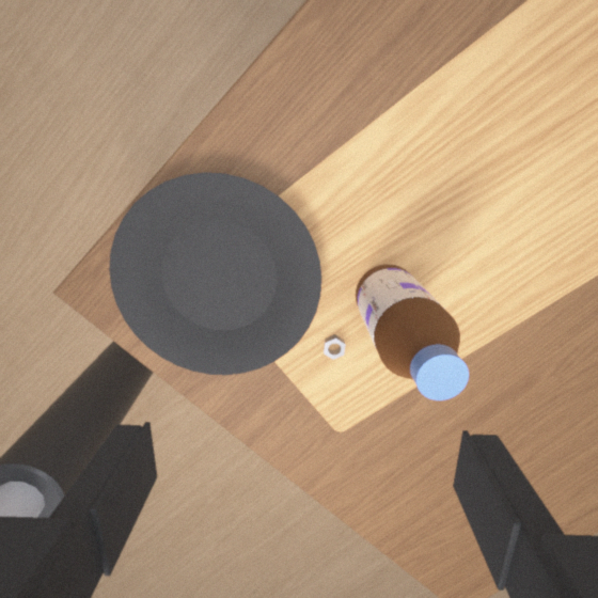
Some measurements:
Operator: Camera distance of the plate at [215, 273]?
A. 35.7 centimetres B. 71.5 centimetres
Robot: A
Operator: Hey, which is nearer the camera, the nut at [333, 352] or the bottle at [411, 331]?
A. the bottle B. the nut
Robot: A
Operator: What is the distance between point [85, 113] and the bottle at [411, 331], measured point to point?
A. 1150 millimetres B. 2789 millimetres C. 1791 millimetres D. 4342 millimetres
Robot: A
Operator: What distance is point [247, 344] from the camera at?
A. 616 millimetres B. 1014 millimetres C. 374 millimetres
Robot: C
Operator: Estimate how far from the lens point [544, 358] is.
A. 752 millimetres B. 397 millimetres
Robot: B
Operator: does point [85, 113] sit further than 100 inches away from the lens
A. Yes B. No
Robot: B
